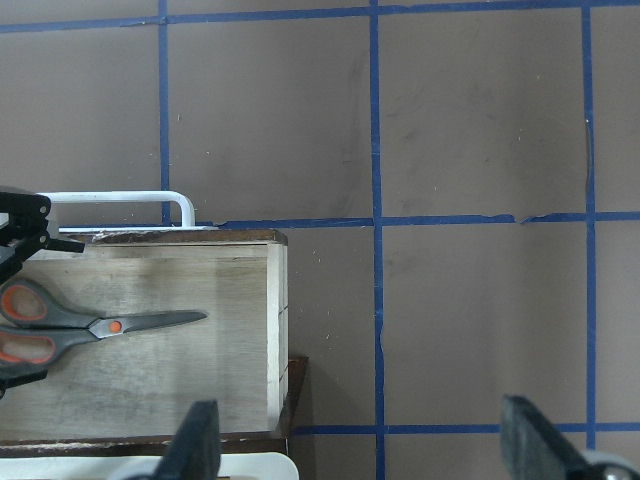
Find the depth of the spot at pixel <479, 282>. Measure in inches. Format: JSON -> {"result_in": 20.8}
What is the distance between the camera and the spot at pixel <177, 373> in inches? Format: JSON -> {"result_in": 16.2}
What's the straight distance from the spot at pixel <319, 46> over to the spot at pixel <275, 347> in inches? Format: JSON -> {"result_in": 13.7}
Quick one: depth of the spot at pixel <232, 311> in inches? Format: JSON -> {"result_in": 16.2}
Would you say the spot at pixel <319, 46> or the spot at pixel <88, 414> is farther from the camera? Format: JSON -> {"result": "spot at pixel <319, 46>"}
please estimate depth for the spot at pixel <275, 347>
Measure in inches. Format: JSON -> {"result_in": 14.2}
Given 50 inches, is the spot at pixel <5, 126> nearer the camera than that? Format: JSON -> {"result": true}
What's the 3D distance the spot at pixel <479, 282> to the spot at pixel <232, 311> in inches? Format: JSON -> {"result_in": 11.2}
